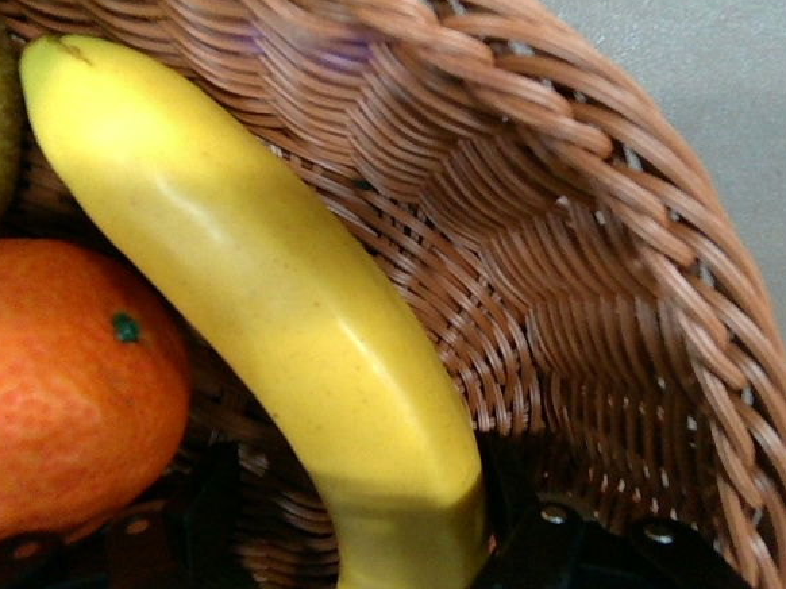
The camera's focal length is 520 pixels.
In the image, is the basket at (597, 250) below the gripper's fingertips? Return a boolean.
False.
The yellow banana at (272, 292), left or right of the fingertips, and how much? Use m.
0.015 m left.
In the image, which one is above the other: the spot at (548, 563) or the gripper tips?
The gripper tips.
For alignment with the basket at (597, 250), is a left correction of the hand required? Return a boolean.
false
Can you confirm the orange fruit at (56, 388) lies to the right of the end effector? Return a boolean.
false
